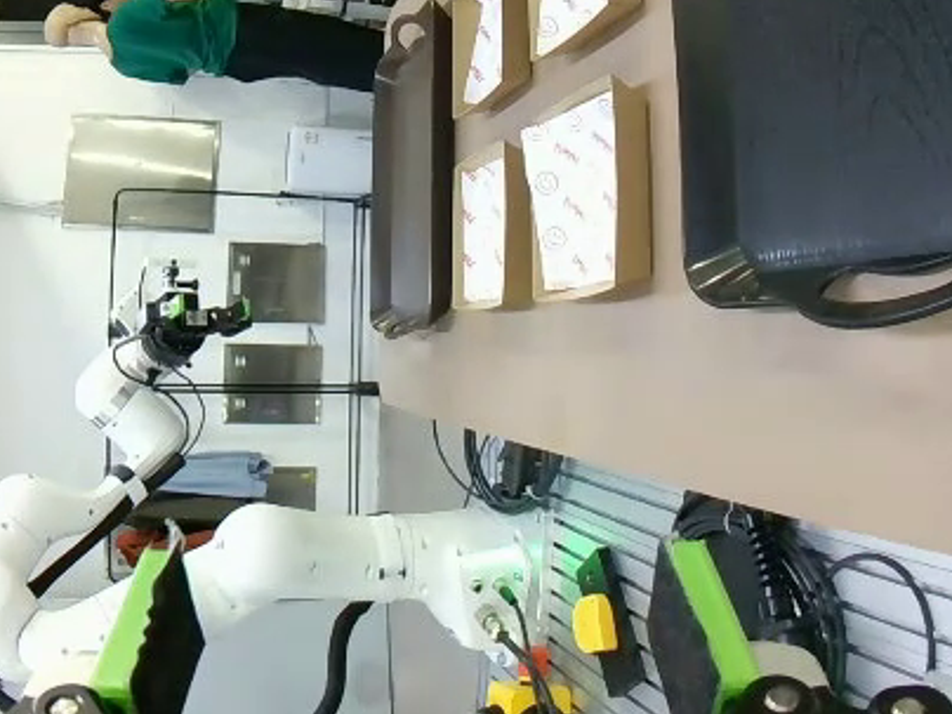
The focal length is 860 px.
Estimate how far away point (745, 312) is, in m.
0.455
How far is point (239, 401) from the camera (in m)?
4.296
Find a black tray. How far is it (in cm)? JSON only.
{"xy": [408, 246], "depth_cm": 108.3}
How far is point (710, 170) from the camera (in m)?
0.454
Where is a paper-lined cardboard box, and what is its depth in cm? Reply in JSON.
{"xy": [498, 45], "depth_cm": 79.7}
